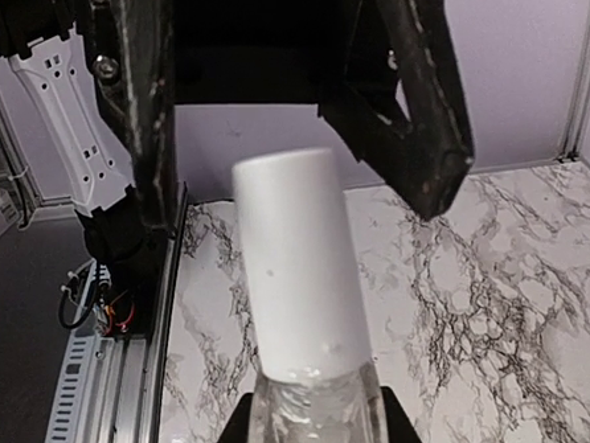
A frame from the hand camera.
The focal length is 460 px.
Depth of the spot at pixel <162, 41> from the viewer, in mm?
The depth is 62 millimeters.
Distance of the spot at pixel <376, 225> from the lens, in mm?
Maybe 650 millimeters.
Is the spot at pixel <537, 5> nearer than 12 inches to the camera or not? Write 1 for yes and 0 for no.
0
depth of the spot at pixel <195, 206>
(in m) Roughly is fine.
0.72 meters from the camera.
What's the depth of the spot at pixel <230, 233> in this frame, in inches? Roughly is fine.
I'd estimate 26 inches.
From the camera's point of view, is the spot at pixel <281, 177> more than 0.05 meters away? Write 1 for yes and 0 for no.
1
